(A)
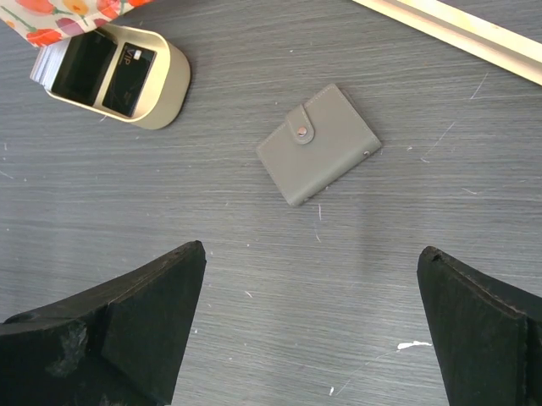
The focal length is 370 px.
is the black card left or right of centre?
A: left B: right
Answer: A
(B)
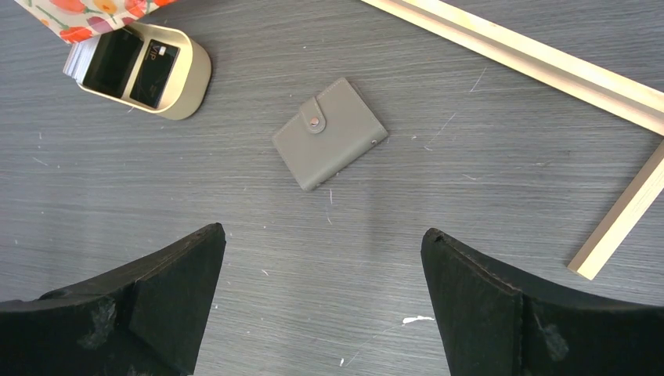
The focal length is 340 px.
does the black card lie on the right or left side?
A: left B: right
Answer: A
